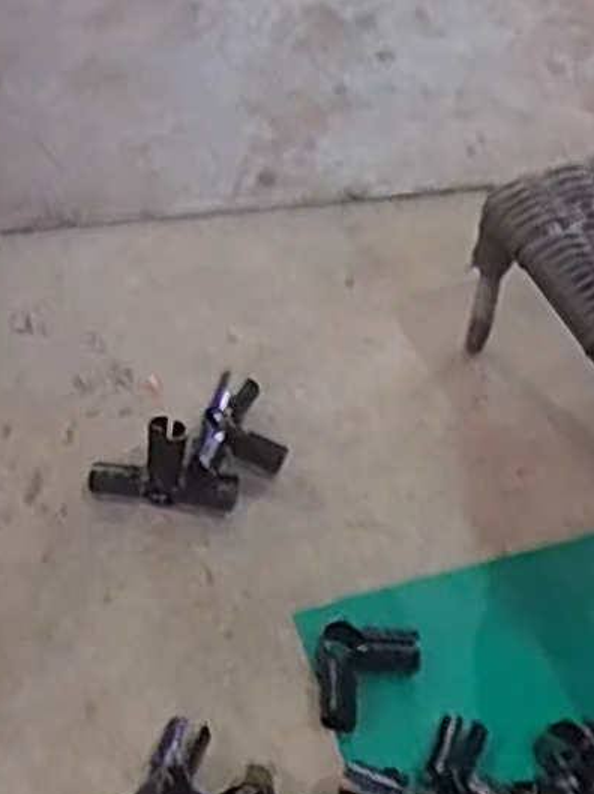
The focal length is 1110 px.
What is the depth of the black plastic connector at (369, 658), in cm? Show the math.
Edge pixels: (346, 620), (346, 736)
True size ≈ 9.1 cm
Apparent size = 736 - 620 = 116 px
Depth = focal length × true size / apparent size = 1110 × 9.1 / 116 = 87.1 cm
